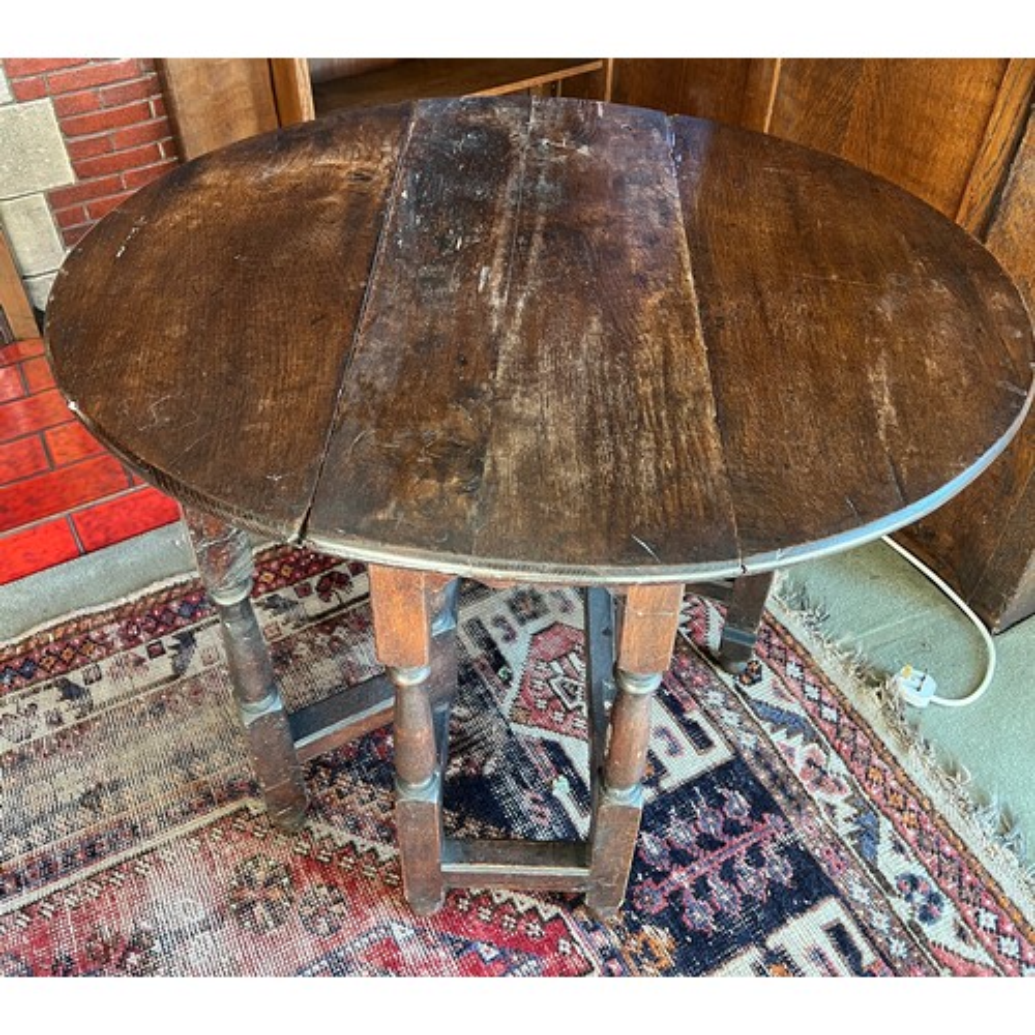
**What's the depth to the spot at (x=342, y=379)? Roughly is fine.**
~2.1 m.

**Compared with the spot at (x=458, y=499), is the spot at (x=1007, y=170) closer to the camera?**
Nope.

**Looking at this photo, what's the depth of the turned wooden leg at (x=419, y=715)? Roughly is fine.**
~2.2 m.

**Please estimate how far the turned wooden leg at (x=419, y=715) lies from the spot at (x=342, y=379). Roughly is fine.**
~0.5 m.

